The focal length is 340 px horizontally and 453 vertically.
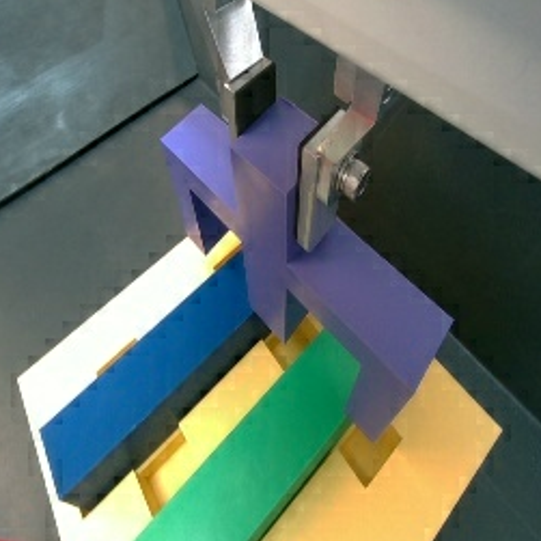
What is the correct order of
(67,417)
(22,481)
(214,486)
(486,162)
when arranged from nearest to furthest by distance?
1. (214,486)
2. (67,417)
3. (486,162)
4. (22,481)

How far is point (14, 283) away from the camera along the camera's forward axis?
344mm

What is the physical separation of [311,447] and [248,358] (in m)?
0.067

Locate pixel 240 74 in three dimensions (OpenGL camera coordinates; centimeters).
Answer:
(-1.2, 5.9, -13.3)

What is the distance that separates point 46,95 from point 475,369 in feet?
1.695

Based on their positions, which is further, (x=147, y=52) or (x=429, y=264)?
(x=147, y=52)

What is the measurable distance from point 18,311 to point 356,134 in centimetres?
36.1

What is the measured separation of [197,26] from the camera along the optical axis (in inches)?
17.39

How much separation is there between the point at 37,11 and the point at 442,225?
0.495 meters

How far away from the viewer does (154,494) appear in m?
0.216

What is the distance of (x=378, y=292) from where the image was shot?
0.476 ft

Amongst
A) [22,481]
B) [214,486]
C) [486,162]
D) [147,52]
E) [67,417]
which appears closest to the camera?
[214,486]

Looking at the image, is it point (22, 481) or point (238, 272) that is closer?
point (238, 272)

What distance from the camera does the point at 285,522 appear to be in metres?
0.186

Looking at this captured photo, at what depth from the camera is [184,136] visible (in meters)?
0.192

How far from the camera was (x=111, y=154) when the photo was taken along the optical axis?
0.424 m

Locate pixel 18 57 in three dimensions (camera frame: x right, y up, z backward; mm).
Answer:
(-307, 195, -399)

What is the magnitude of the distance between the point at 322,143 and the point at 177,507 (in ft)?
0.491

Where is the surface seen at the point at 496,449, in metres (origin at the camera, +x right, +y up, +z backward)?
(0.165, -0.098, -0.247)

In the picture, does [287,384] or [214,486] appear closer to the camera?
[214,486]

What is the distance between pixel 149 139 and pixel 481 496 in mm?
438

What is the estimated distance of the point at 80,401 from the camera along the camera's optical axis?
198mm

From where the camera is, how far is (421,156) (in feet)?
0.841
